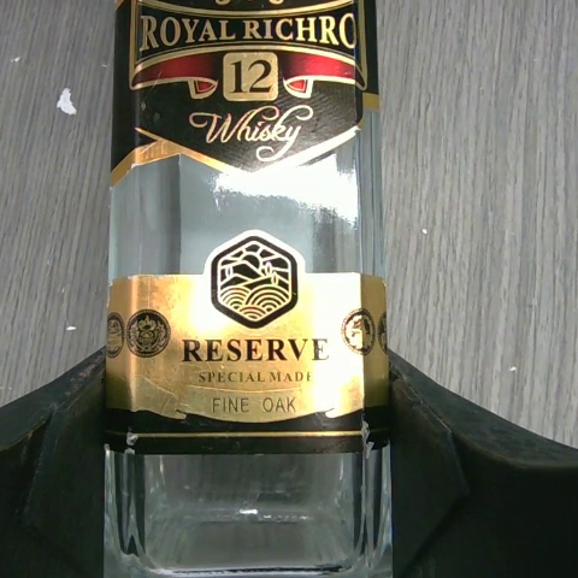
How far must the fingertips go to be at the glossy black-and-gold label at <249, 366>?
4.3 centimetres
